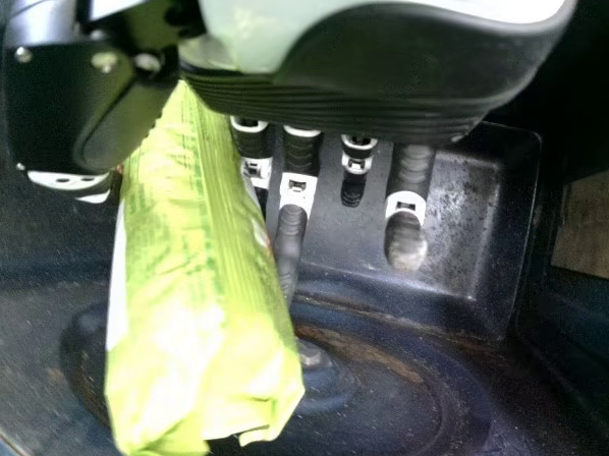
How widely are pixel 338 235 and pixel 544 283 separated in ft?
0.596

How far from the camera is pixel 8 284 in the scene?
163mm

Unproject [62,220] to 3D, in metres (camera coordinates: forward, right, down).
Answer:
(0.216, -0.161, -0.003)

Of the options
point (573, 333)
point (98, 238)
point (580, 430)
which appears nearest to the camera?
point (580, 430)

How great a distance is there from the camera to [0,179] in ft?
0.559

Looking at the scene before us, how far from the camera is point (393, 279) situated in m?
0.324

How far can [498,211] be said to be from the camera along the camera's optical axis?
294mm

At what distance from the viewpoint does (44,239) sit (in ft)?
0.659

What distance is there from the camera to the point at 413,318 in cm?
28.9

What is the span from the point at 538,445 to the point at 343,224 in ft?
0.809

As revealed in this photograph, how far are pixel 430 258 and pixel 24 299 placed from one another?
0.984 feet

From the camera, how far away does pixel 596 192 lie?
0.522 ft

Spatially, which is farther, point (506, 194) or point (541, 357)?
point (506, 194)

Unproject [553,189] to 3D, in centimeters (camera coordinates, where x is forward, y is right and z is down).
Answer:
(22.6, 17.7, -2.5)

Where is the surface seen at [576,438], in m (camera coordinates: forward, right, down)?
(0.111, 0.110, 0.089)

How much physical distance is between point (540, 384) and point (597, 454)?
3.06 inches

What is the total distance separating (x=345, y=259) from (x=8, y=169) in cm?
27.5

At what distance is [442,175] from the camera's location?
0.314 metres

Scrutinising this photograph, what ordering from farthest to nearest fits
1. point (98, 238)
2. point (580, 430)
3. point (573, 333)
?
point (98, 238)
point (573, 333)
point (580, 430)

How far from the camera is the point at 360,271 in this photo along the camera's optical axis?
33.4 centimetres

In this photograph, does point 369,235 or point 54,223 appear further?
point 369,235

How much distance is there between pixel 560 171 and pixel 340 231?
19.3cm

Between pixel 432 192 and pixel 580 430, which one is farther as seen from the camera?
pixel 432 192
